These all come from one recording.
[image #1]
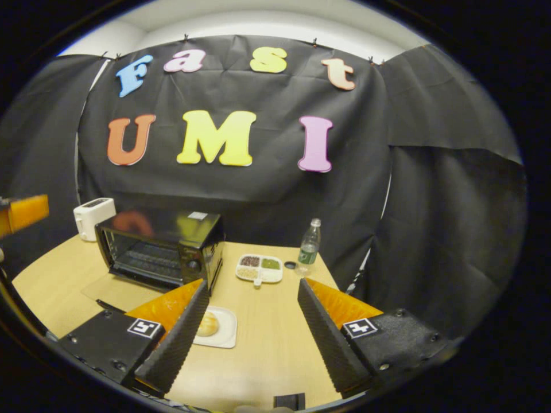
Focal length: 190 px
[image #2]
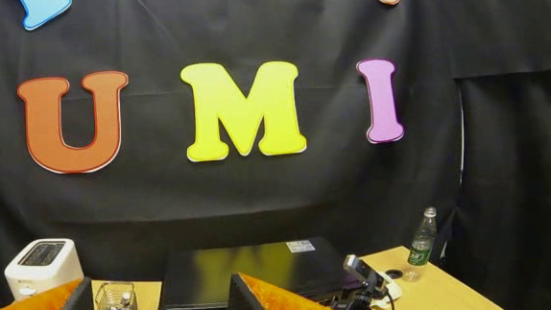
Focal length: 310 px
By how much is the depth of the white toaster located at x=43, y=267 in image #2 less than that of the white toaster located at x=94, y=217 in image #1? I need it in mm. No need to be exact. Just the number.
85
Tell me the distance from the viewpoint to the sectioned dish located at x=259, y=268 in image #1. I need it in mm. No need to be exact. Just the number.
588
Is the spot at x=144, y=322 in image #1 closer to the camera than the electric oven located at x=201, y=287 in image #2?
Yes
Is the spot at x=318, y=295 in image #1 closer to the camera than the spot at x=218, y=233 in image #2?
Yes
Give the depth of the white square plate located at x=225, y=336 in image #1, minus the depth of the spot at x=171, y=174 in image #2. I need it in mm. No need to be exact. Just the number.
-433
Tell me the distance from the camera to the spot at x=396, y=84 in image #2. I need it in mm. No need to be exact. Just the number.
969
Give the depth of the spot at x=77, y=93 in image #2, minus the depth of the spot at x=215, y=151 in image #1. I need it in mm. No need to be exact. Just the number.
-128
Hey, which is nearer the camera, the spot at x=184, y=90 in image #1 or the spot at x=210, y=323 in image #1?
spot at x=210, y=323 in image #1
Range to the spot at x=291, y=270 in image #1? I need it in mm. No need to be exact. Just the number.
618
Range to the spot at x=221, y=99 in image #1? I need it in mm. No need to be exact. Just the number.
728
